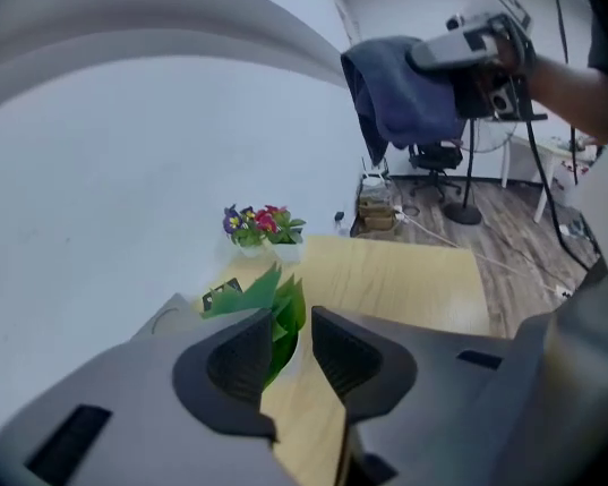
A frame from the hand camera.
**Question:** What is the distance between the camera and pixel <382, 216>?
Options: 157.4 cm | 95.4 cm
**Answer:** 157.4 cm

**Question:** Depth comparison between pixel <227, 261> and pixel <390, 279>: which is farther?
Options: pixel <227, 261> | pixel <390, 279>
**Answer:** pixel <227, 261>

**Question:** Now determine: pixel <167, 318> or pixel <445, 182>, which is farther from the camera?
Options: pixel <445, 182> | pixel <167, 318>
**Answer:** pixel <445, 182>

**Question:** In this picture, how far from the camera is pixel <210, 139>?
Options: 36.8 cm | 59.0 cm
**Answer:** 36.8 cm

**Question:** How far away from the viewer does pixel <224, 177> sit?
Options: 43.4 cm | 26.7 cm
**Answer:** 43.4 cm

